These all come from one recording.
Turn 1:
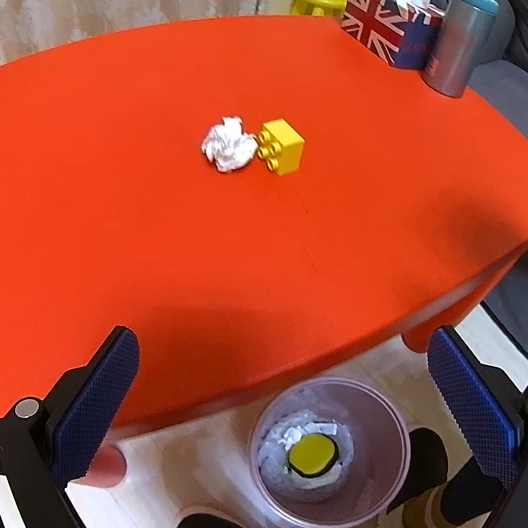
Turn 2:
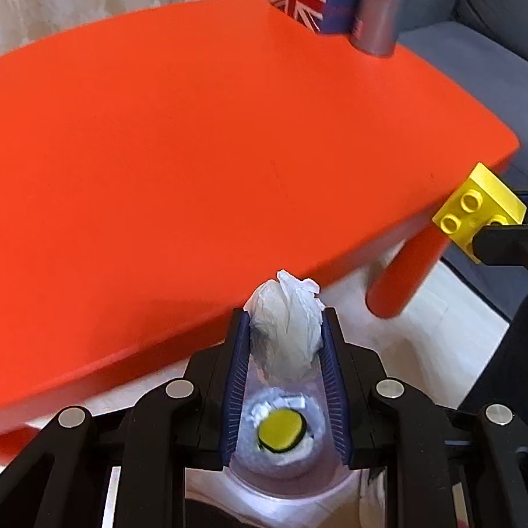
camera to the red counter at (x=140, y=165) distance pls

It's about 26.5 cm away.

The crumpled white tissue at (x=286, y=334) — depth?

About 10.9 cm.

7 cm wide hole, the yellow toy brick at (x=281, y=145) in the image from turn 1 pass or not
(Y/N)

Y.

